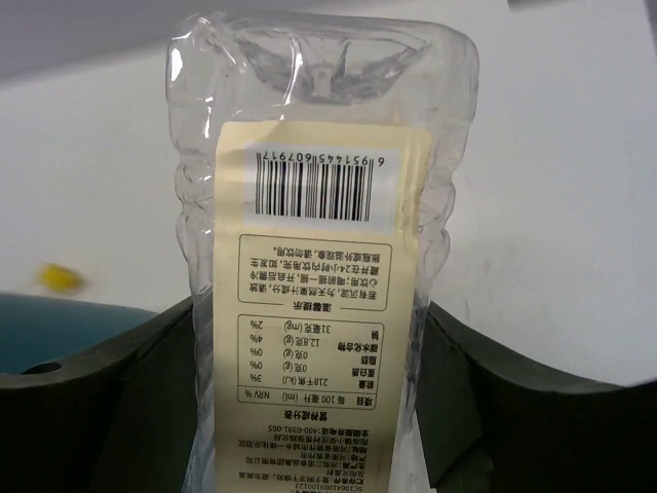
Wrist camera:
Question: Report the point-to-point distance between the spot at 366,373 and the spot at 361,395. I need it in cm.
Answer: 0.8 cm.

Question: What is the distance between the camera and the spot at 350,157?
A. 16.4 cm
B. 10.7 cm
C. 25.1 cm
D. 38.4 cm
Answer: B.

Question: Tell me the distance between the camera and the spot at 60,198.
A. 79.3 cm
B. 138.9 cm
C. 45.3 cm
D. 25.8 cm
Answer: C.

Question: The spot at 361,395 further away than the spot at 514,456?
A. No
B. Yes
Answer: B.

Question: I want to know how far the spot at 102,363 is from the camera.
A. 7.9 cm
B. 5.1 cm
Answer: A.

